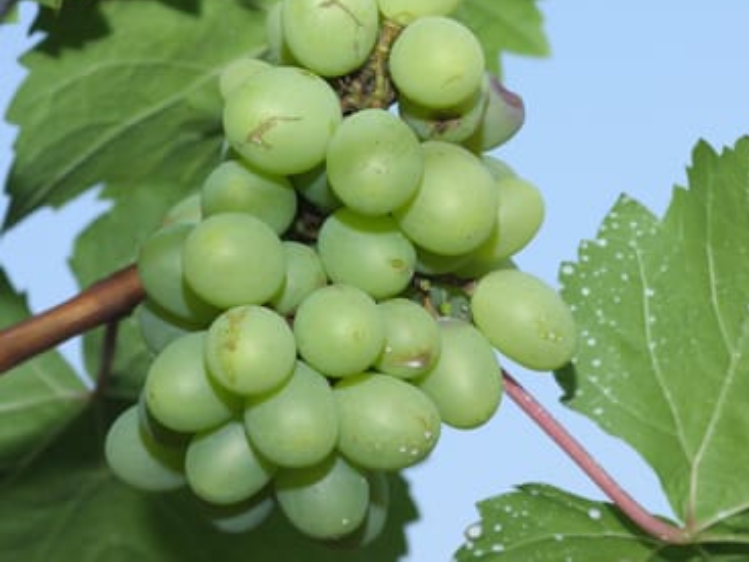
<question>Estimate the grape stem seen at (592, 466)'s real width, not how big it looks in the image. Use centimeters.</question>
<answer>Approximately 0.3 cm</answer>
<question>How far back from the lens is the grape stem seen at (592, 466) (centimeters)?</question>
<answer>Approximately 43.6 cm</answer>
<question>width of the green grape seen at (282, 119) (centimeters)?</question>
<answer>Approximately 1.9 cm</answer>
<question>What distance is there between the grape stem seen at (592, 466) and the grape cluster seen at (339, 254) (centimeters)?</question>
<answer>Approximately 6.8 cm</answer>
